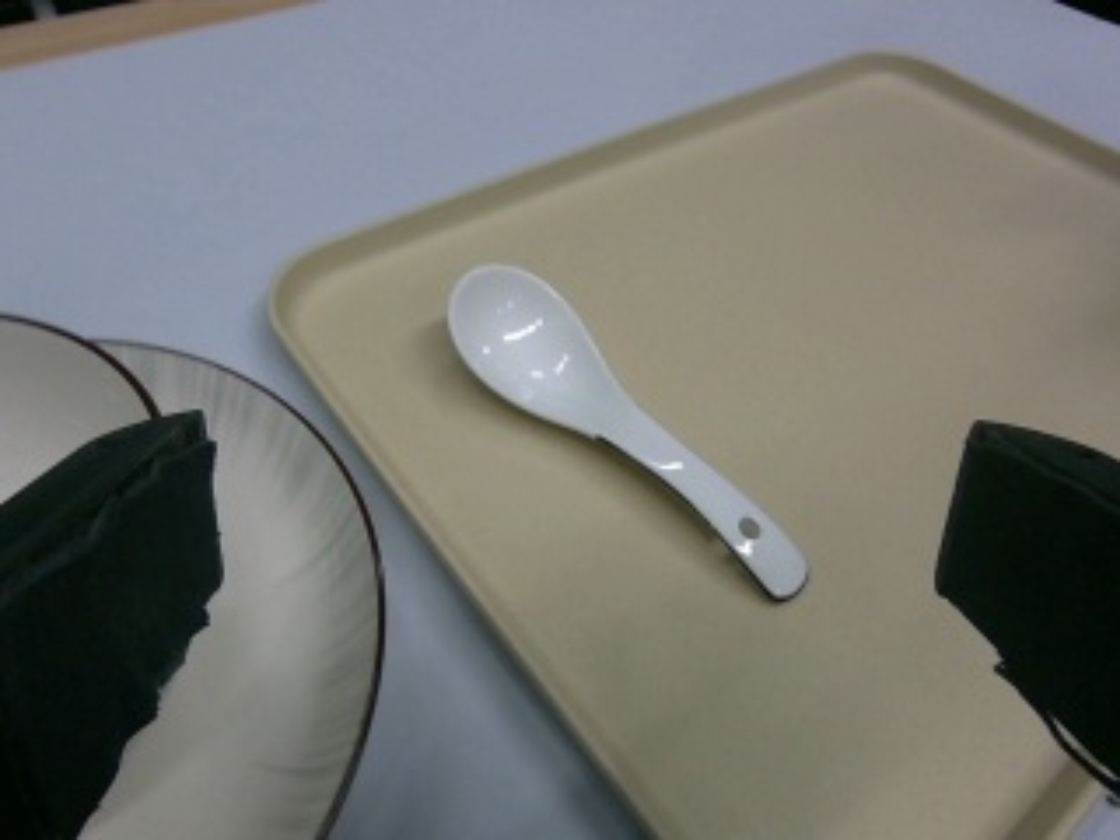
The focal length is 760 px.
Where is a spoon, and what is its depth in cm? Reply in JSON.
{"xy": [526, 344], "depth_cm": 24.5}
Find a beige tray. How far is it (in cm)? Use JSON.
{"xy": [859, 264], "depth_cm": 30.7}
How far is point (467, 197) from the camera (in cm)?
30.2
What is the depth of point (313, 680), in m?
0.167
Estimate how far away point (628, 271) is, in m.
0.293
